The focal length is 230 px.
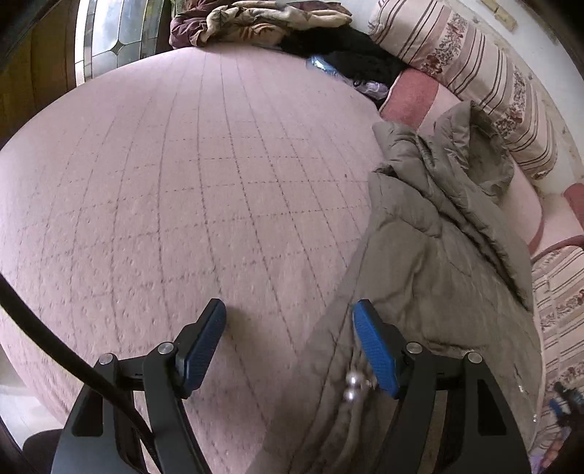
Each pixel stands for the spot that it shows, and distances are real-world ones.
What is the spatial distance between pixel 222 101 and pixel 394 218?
275mm

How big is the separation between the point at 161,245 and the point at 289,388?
0.418ft

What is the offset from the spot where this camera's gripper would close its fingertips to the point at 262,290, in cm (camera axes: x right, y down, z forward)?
(-1.9, -0.3, 1.9)

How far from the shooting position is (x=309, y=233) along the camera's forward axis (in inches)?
7.46

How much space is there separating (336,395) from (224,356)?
0.069 meters

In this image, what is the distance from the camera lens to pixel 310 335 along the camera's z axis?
140mm

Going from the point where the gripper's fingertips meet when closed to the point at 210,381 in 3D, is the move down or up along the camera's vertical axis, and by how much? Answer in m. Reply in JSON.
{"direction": "down", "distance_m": 0.045}

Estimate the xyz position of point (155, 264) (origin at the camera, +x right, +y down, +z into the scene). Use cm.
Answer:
(-9.1, 1.3, 13.1)

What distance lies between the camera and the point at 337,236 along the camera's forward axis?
20.1 centimetres

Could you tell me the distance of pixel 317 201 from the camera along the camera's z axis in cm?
21.7

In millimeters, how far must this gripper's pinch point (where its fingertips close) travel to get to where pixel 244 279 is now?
37

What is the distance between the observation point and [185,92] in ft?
0.839

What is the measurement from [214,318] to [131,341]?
6.5 cm

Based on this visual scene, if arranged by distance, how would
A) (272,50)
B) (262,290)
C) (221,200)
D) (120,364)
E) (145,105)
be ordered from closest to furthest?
(120,364) → (262,290) → (221,200) → (145,105) → (272,50)

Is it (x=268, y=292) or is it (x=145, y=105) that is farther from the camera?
(x=145, y=105)

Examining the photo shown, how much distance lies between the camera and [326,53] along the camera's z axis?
0.487 metres

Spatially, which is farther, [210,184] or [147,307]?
[210,184]

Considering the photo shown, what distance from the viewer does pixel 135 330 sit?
0.106m

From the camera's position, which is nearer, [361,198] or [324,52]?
[361,198]

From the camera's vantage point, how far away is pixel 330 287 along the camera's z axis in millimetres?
170

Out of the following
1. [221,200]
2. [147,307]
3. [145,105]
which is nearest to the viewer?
[147,307]

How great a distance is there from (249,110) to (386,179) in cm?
20.5

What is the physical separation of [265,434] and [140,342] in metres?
0.093

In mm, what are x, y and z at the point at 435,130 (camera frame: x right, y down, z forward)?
(332, -261, 389)

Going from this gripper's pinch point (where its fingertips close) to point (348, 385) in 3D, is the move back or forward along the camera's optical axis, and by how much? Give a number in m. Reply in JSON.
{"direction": "back", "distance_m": 0.024}

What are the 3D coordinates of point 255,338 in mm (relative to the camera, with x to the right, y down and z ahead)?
(-22, 59, 131)

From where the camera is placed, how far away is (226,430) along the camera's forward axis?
9.4 cm
